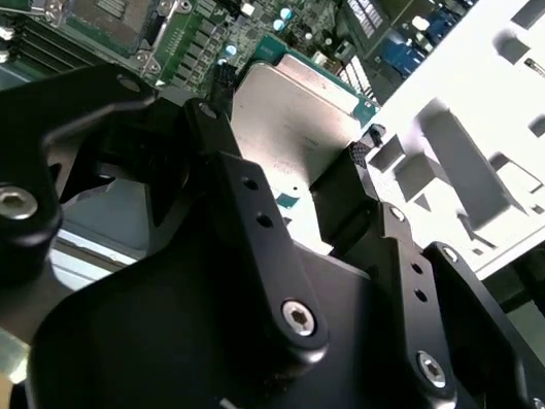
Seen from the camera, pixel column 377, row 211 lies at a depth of 5.0 inches.
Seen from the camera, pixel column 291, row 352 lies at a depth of 2.5 inches.
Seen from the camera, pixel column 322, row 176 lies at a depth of 6.5 inches.
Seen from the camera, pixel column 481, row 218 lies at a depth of 11.1 inches.
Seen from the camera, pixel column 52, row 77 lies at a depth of 3.6 inches.
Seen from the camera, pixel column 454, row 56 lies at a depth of 7.1 inches.
